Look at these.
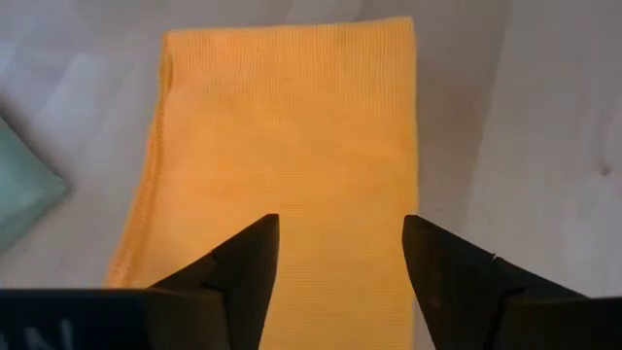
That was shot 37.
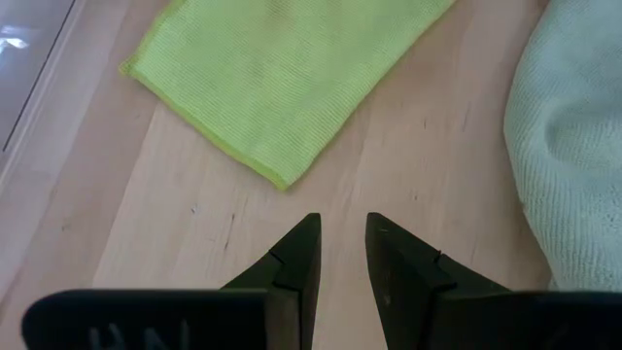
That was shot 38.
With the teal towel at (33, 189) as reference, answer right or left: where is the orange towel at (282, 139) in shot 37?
Right
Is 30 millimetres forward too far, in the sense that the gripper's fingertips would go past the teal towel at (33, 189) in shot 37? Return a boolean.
False
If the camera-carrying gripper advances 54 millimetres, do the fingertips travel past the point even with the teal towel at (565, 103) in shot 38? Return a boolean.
False
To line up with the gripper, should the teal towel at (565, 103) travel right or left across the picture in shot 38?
Left
